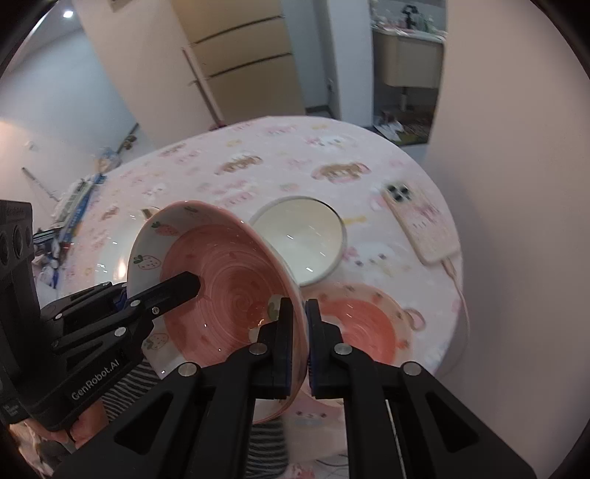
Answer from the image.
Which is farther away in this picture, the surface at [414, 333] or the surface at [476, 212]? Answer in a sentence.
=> The surface at [476, 212] is more distant.
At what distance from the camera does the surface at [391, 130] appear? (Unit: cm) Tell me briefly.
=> Close to 149.0 centimeters.
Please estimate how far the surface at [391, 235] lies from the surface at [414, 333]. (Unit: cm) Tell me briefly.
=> ~13.9 centimeters
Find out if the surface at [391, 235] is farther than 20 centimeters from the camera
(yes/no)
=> Yes.
